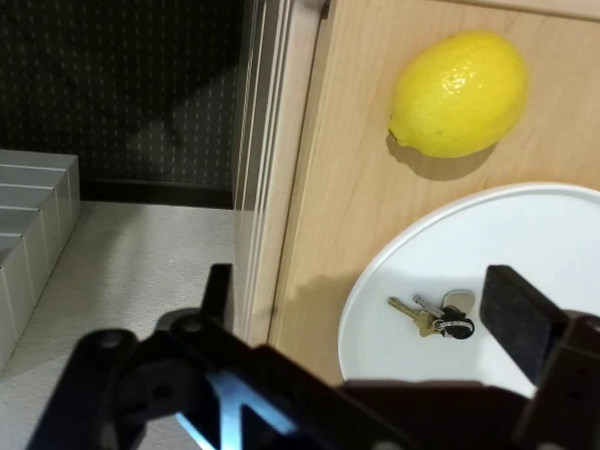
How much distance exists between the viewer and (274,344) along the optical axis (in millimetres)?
397

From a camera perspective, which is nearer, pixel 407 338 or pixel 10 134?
pixel 407 338

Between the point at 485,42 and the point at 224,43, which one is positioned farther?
the point at 224,43

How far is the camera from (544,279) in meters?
0.392

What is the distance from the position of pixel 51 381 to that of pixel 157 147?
0.619 meters

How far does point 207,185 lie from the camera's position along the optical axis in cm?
112.4

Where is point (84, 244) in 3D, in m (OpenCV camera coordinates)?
(-0.410, 0.037, 0.852)

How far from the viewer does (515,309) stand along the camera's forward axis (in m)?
0.142

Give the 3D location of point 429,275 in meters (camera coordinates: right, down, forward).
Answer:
(0.103, 0.040, 0.370)

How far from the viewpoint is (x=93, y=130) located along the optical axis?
1.012 m

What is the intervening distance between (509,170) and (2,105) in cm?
101.9

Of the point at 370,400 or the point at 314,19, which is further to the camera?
the point at 314,19

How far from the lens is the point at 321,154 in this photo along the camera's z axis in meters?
0.310

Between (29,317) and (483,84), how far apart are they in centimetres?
66.8

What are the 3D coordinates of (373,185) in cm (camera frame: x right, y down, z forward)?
(5.2, -2.8, 32.8)

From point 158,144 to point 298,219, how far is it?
814mm

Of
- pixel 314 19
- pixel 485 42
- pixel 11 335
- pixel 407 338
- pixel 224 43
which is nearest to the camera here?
pixel 485 42

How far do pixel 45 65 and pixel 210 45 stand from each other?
13.51 inches

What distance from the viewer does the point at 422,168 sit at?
327 mm

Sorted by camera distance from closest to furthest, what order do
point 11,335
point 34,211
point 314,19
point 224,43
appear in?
1. point 314,19
2. point 11,335
3. point 34,211
4. point 224,43

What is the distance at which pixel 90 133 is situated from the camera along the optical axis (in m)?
1.013

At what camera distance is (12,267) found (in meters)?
0.587
